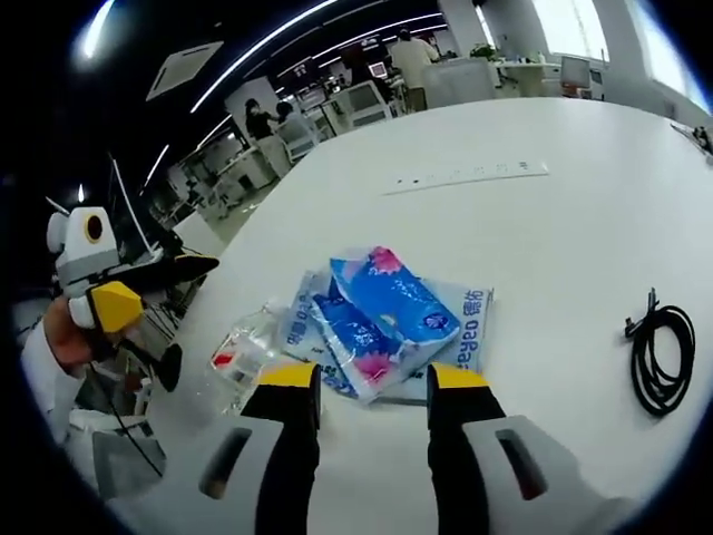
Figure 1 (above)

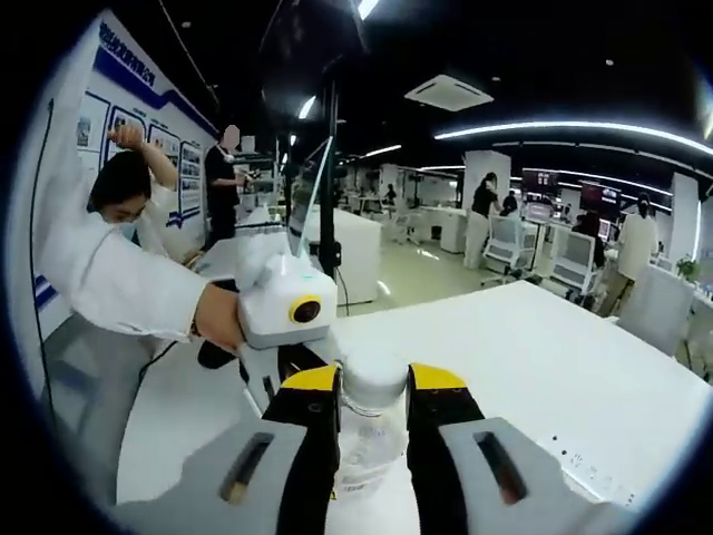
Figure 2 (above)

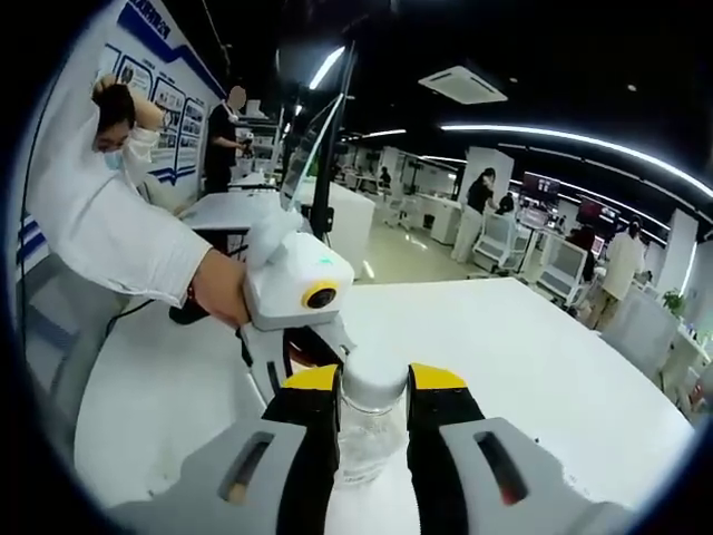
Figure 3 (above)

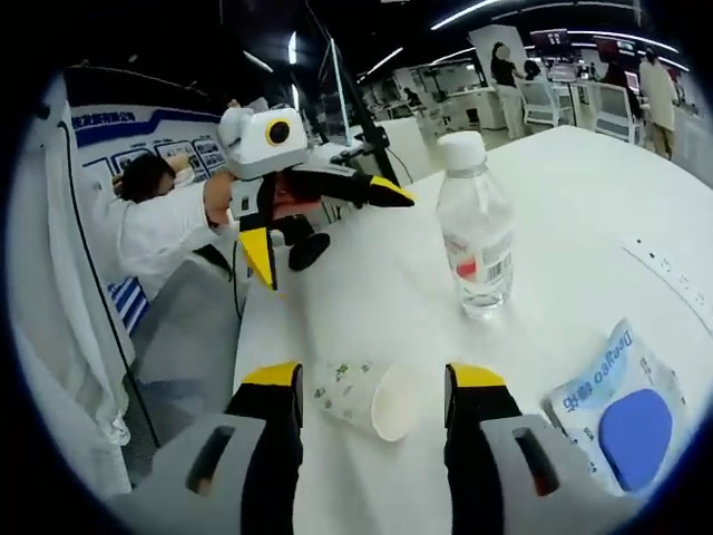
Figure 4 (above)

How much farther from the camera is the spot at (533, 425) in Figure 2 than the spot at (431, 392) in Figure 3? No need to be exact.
5 inches
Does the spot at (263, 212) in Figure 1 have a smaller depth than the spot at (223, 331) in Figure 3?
No
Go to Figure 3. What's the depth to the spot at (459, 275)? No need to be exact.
Approx. 112 inches
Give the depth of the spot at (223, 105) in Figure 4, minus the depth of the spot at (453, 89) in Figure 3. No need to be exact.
31 inches
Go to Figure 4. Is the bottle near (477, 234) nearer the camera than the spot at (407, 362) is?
Yes
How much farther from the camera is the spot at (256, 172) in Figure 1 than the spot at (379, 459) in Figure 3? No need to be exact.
137 inches
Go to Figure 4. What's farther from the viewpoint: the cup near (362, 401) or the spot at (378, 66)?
The spot at (378, 66)
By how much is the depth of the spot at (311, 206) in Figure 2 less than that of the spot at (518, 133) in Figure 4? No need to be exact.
79 inches
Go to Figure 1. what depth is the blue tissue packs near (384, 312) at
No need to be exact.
Approx. 8 inches
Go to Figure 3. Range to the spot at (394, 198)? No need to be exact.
Approx. 189 inches
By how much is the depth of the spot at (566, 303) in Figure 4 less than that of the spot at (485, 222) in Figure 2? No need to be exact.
113 inches
